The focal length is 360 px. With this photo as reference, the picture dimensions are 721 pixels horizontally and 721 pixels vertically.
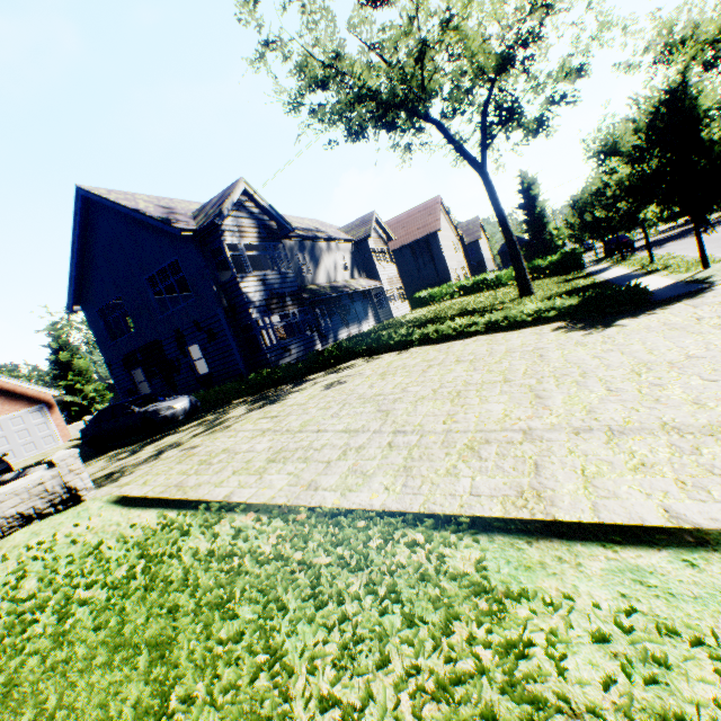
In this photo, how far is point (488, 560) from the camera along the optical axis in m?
3.06

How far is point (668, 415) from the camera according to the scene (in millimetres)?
4301

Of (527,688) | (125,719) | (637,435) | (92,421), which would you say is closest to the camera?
(527,688)

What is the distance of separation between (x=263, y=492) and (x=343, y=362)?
409 inches

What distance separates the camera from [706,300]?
884cm

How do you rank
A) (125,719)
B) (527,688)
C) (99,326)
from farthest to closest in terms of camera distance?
(99,326)
(125,719)
(527,688)

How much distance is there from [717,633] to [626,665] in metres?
0.61

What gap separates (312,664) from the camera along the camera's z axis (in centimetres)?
255

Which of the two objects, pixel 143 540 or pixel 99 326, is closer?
pixel 143 540

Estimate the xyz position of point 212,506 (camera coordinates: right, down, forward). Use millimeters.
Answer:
(-2175, 2142, 5293)

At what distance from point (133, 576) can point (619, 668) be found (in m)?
4.59

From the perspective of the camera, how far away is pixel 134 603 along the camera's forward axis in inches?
146

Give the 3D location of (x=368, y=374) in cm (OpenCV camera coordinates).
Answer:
(26, 43, 1110)

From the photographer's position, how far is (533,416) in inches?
205

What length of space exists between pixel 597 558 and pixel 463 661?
1.33 m

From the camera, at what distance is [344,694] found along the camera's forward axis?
2.34m

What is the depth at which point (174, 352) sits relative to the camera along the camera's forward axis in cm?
1788

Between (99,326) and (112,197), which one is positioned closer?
(112,197)

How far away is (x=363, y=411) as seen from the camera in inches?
297

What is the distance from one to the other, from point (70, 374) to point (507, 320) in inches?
2119

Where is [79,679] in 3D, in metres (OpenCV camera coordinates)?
(-2.33, 2.64, 2.98)

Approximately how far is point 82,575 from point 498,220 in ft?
72.6

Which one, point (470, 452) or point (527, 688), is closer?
point (527, 688)
